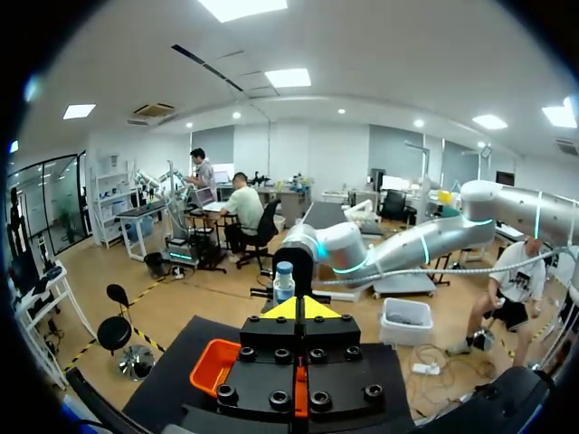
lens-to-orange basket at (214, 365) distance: 0.37 m
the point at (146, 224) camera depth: 3.14 m
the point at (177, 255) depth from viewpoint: 2.20 m
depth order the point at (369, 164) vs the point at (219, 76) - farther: the point at (369, 164)
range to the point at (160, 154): 4.10 m
